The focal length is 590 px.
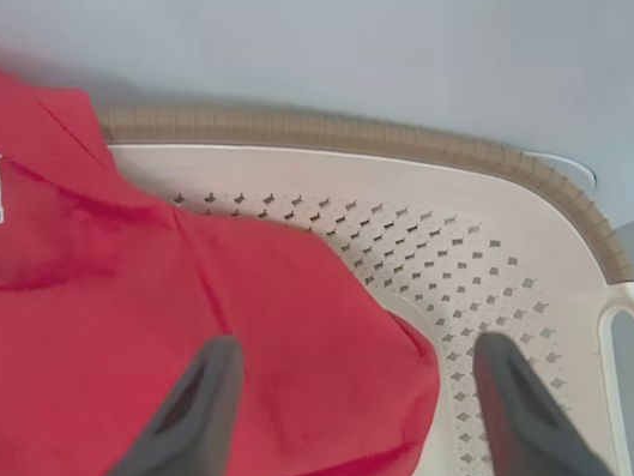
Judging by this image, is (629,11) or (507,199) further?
(507,199)

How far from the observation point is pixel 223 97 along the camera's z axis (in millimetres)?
220

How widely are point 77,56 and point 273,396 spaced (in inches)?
5.83

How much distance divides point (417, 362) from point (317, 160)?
4.46 inches

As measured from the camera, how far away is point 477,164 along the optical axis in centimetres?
24.3

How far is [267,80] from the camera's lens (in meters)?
0.21

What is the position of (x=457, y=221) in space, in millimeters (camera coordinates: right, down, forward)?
(66, -7, 274)

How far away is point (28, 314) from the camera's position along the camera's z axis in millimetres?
211

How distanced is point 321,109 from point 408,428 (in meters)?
0.15

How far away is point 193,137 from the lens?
0.23m

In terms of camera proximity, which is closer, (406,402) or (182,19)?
(182,19)

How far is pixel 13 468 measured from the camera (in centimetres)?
21.7

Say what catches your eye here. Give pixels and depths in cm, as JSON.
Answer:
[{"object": "red jersey", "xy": [70, 341], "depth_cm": 21.4}, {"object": "basket", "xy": [429, 151], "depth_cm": 23.8}]

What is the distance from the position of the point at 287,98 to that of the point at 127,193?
0.07m

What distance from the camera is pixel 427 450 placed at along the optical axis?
0.34 m

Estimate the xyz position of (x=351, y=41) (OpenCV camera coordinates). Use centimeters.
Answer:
(1.1, -6.1, 18.4)

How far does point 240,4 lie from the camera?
0.563 ft
